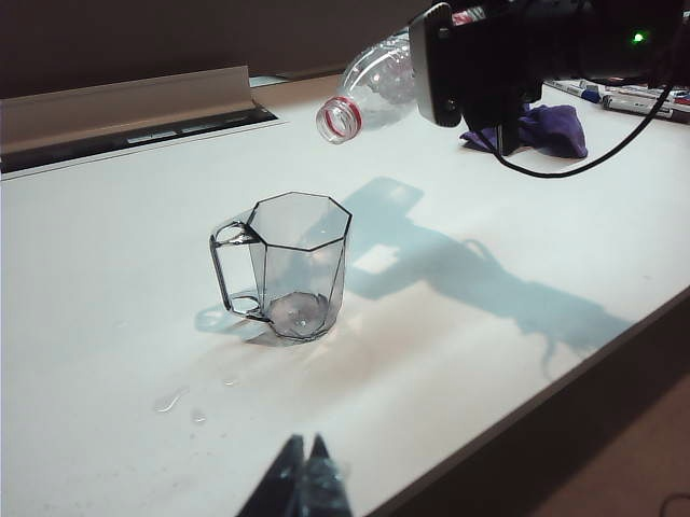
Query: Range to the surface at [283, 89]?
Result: 864 mm
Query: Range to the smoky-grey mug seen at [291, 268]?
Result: 355 mm
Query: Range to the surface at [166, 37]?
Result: 713 mm
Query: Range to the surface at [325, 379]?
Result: 382 mm
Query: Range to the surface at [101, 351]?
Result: 390 mm
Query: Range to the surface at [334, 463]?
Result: 330 mm
